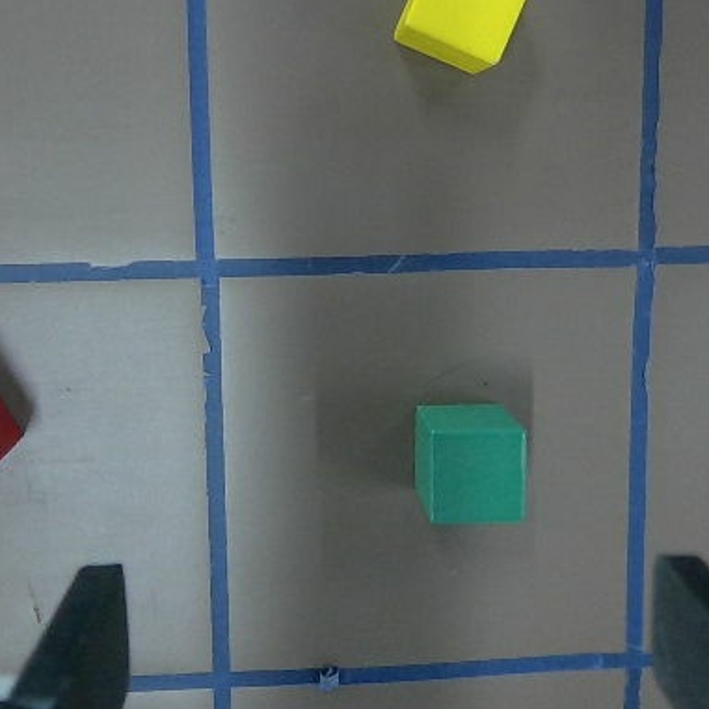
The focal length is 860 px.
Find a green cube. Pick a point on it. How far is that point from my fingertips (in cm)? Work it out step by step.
Where the fingertips would meet: at (382, 579), depth: about 16.0 cm
Green cube: at (469, 447), depth: about 43.5 cm
Ahead = object depth - fingertip depth = 43.5 - 16.0 = 27.5 cm
Right of the fingertips: about 6.5 cm
Down from the fingertips: about 3.2 cm
Straight-line distance = sqrt(ahead^2 + right^2 + down^2) = sqrt(27.5^2 + 6.5^2 + 3.2^2) = 28.4 cm
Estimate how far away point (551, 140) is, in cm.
47.0
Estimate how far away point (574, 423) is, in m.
0.488
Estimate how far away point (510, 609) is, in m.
0.499
